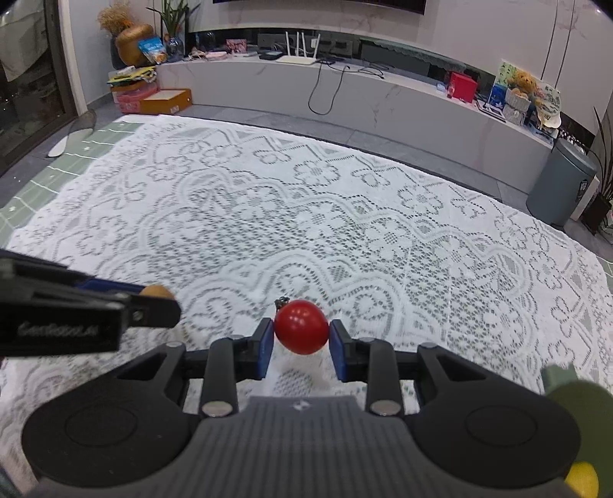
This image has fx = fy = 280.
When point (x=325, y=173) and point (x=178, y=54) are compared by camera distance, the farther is point (x=178, y=54).
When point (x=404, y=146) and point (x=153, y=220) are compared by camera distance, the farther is point (x=404, y=146).
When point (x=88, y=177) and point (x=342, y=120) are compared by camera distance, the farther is point (x=342, y=120).
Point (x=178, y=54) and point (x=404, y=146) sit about 1.6 m from each other.
